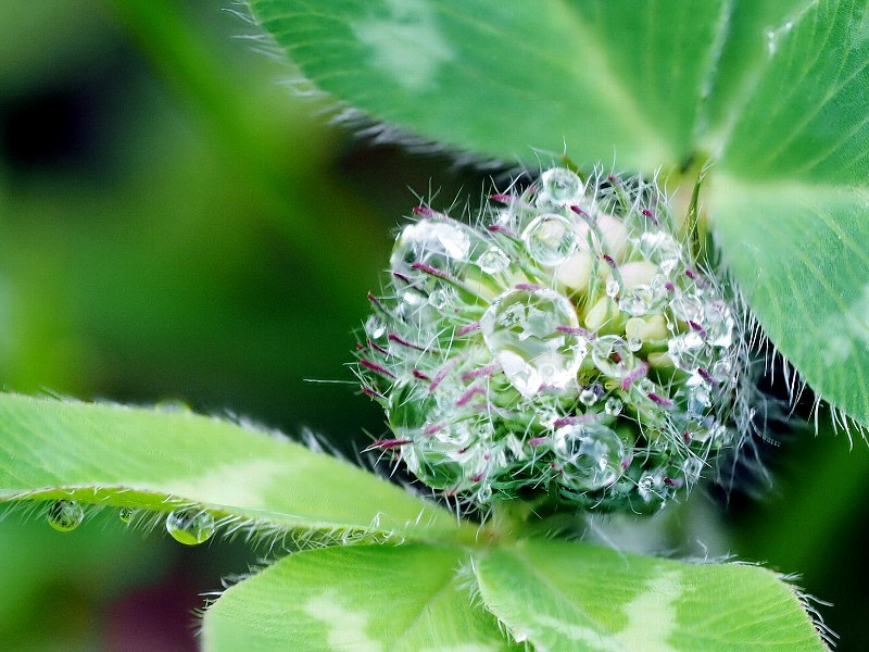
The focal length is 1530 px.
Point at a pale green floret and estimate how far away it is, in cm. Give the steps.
Position in the image: (554, 351)
Endpoints: (365, 331), (740, 371)
Size in pixels = sqrt((740 - 365)**2 + (371 - 331)**2) = 377 px
True size ~ 1.5 cm
Distance = focal length * true size / size in pixels = 1530 * 1.5 / 377 = 6.1 cm
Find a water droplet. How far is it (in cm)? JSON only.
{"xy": [534, 339], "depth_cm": 5.9}
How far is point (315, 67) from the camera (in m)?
0.073
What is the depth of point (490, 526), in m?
0.064
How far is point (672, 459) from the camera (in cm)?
6.1
